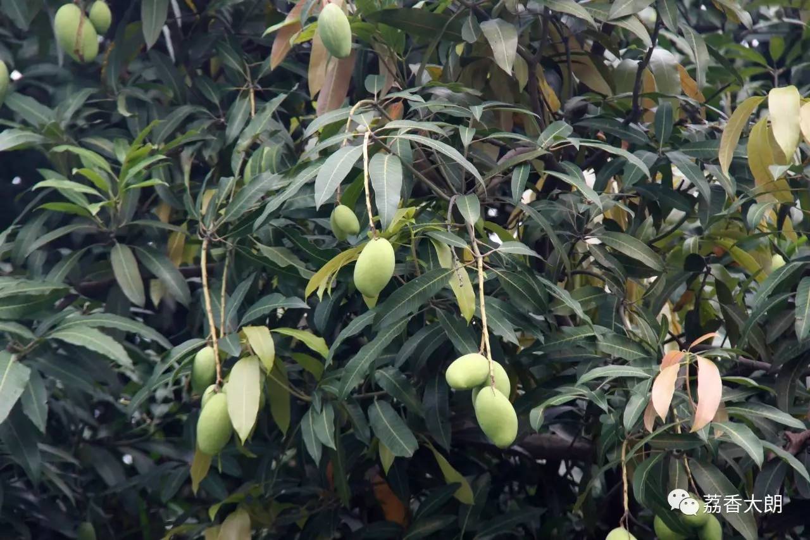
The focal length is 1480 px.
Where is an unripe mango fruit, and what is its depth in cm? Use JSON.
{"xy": [214, 426], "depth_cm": 248.0}
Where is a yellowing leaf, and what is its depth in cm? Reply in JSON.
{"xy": [763, 164], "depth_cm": 271.4}
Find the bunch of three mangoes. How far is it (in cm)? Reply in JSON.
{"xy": [486, 395], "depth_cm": 226.7}
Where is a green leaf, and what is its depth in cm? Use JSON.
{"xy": [243, 395], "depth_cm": 250.5}
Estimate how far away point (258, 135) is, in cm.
314.2
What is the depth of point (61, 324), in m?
2.793
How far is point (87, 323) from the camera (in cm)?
279.8
